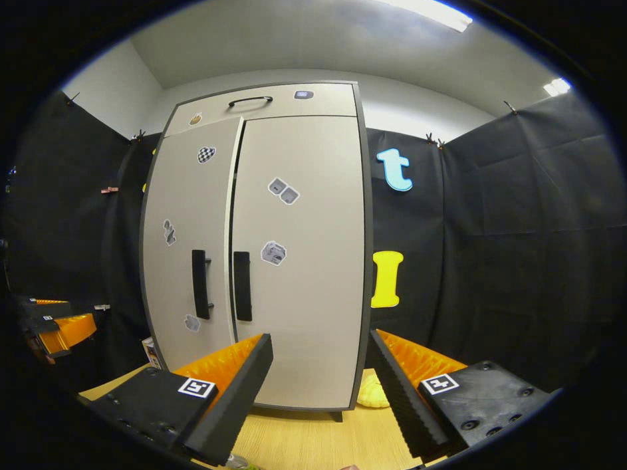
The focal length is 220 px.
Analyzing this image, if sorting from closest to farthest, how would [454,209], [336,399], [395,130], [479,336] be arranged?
[336,399], [479,336], [454,209], [395,130]

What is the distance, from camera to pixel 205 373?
7.8cm

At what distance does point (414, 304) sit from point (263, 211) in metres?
1.016

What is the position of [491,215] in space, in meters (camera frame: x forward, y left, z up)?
(0.754, -0.842, 0.114)

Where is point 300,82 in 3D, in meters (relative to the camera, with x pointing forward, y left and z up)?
(0.434, 0.035, 0.467)

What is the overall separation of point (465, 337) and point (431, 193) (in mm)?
931

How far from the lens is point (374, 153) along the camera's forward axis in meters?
1.075

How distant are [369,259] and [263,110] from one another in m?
0.448

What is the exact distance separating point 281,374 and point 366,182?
48.1cm

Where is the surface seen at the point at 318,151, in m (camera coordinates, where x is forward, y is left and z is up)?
(0.395, -0.010, 0.189)

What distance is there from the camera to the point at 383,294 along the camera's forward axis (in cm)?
99.3

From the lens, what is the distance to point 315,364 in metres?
0.363

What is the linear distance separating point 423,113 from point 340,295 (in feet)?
5.506

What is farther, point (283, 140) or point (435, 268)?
point (435, 268)

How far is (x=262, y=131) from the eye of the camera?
40.0 centimetres

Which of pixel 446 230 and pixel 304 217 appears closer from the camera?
pixel 304 217

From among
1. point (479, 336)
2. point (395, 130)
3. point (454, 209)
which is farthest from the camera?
point (395, 130)

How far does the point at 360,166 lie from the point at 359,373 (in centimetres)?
49.3

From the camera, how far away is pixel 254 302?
0.370 meters

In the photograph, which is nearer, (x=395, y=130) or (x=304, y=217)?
(x=304, y=217)

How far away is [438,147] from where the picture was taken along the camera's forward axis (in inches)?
45.39

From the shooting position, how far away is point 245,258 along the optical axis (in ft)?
1.161

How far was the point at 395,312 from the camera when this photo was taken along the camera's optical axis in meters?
0.995
